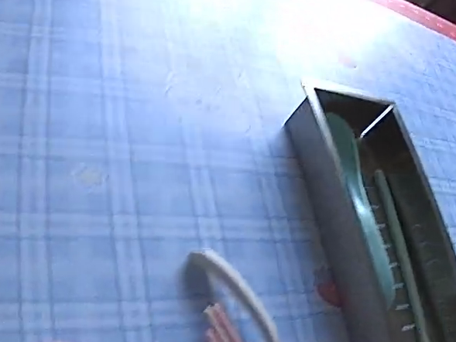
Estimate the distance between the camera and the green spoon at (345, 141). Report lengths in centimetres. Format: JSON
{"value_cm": 34.1}

